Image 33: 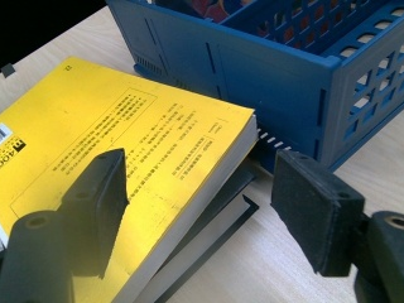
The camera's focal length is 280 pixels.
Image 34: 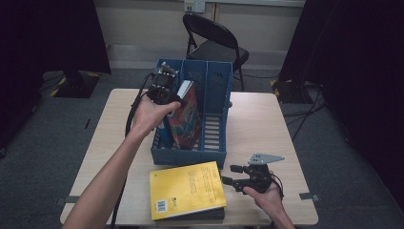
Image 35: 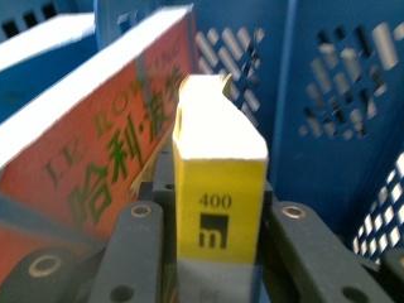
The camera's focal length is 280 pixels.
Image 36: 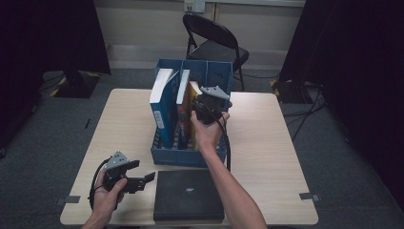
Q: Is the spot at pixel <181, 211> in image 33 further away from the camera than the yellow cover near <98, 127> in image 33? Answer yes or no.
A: no
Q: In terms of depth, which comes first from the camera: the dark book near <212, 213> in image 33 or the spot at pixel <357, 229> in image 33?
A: the spot at pixel <357, 229> in image 33
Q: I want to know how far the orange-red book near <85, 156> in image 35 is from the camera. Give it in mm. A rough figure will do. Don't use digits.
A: eighty millimetres
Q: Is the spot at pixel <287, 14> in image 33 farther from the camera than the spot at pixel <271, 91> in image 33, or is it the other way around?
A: the spot at pixel <287, 14> in image 33
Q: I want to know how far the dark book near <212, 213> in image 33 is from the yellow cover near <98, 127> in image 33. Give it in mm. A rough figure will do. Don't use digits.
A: one hundred three millimetres
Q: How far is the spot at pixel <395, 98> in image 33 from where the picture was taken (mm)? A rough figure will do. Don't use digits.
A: one hundred ninety-three millimetres
